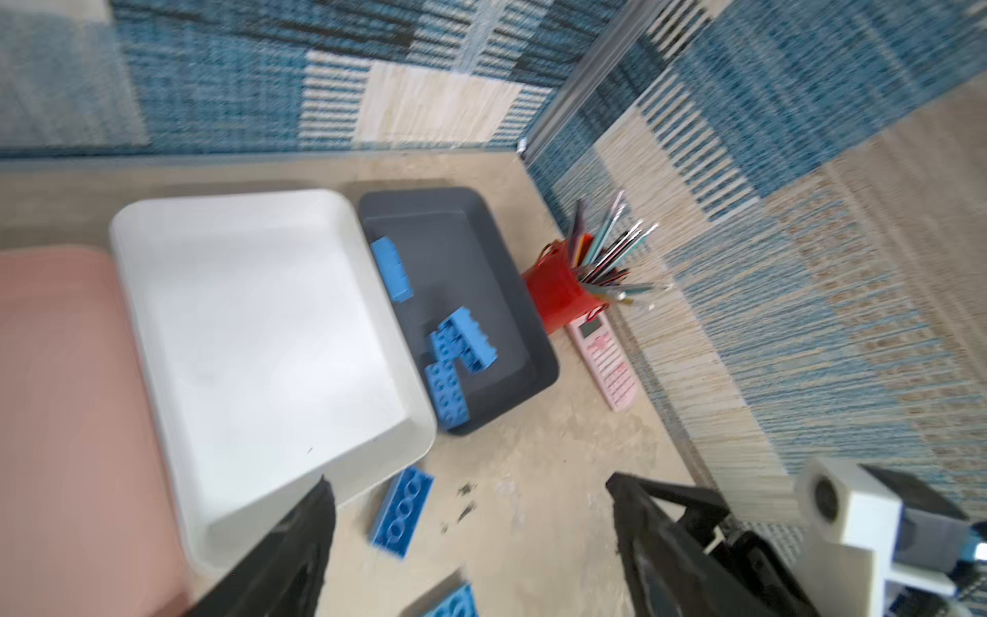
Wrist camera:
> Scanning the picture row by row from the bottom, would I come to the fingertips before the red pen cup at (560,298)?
yes
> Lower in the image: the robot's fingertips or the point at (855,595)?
the point at (855,595)
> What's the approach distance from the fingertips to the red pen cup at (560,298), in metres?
around 0.319 m
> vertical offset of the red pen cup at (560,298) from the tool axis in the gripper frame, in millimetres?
down by 105 mm
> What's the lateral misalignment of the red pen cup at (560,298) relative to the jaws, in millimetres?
right by 111 mm
